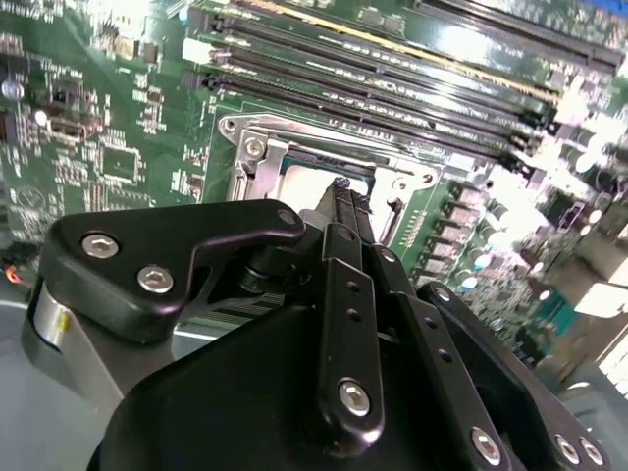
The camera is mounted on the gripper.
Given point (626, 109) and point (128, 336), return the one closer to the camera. point (128, 336)
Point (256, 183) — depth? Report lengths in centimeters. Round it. 18cm
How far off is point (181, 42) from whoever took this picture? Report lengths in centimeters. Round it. 15cm
